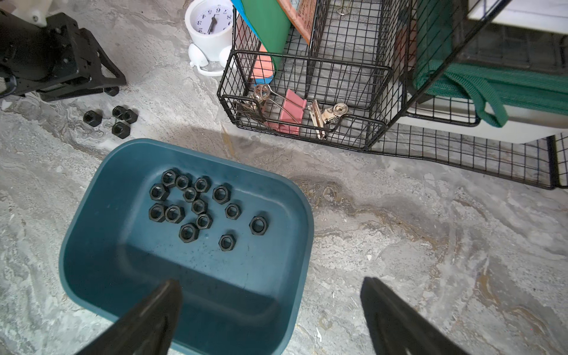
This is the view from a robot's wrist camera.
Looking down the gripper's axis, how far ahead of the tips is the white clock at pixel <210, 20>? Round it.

roughly 12 inches

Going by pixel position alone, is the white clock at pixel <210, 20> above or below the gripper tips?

above

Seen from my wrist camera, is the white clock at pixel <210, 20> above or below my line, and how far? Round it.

up: 6 inches

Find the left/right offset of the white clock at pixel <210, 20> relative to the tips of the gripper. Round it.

left: 4 inches

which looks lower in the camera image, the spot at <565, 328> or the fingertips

the spot at <565, 328>

